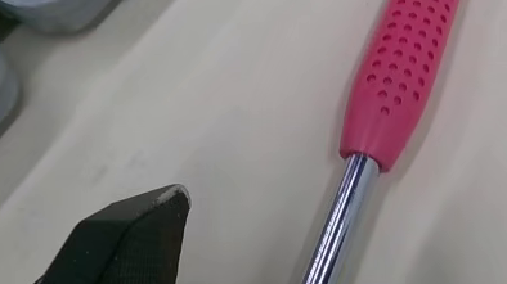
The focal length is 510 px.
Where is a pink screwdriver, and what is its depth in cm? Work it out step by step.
Pixel: (402, 61)
Edges: (348, 108), (412, 131)
Size in the image = √((412 - 348)² + (131 - 108)²) = 68 px
Real size ≈ 1.9 cm
Depth = focal length × real size / size in the image = 510 × 1.9 / 68 = 14.2 cm
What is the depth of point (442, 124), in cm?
14.6
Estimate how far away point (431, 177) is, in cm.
14.0
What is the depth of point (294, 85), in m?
0.147
